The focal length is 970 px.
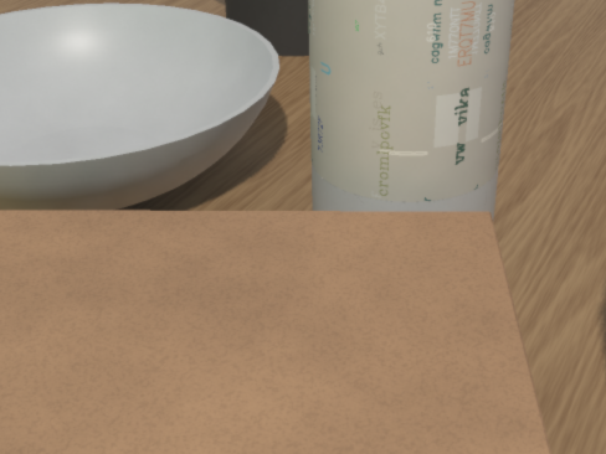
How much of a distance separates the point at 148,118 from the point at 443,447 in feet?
1.028

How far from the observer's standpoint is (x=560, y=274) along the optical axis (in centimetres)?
38.8

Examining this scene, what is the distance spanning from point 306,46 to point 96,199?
0.799 ft

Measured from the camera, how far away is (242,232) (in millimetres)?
336

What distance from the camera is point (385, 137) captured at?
0.348m

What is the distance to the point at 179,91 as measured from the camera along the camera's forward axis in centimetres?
51.4

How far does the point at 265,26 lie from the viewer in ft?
1.954

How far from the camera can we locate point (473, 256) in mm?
320

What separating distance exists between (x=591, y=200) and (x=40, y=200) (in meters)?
0.242

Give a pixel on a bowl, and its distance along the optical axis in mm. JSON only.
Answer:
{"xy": [63, 104], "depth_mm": 519}

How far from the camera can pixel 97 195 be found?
0.390 meters

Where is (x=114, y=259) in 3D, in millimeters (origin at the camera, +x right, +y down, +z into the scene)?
(-62, 11, 323)

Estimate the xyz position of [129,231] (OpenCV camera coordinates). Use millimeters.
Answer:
(-60, 1, 338)

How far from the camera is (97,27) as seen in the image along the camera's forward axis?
53.1 cm
